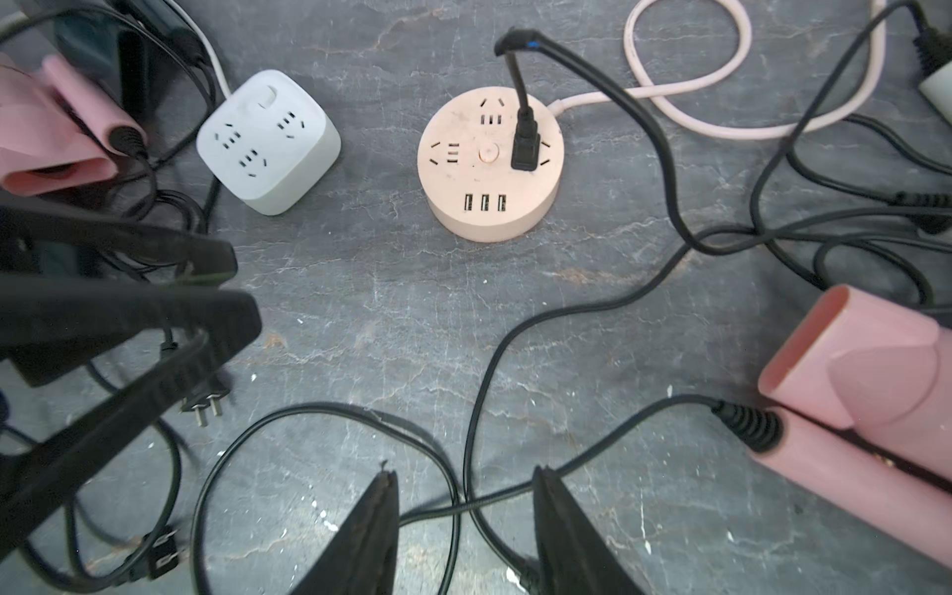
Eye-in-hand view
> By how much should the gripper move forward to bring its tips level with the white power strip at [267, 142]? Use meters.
Something like 0.230 meters.
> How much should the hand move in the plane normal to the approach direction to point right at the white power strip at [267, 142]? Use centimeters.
It's 16.4 centimeters to the left and 7.1 centimeters up in the gripper's frame.
